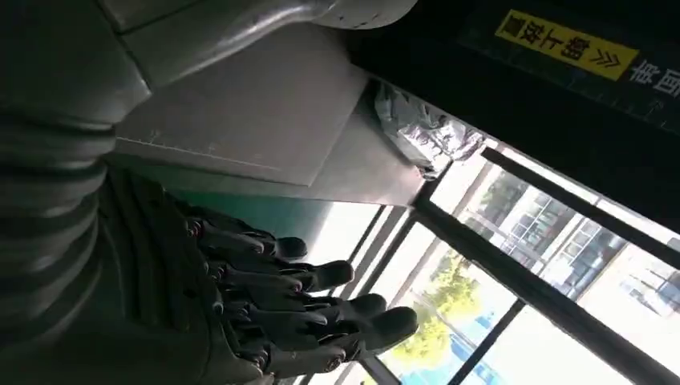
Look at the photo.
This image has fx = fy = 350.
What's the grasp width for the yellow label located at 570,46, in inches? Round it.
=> 1 in
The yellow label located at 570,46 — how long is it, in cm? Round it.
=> I make the yellow label located at 570,46 about 9 cm.
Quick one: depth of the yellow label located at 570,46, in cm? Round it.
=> It's about 25 cm away.
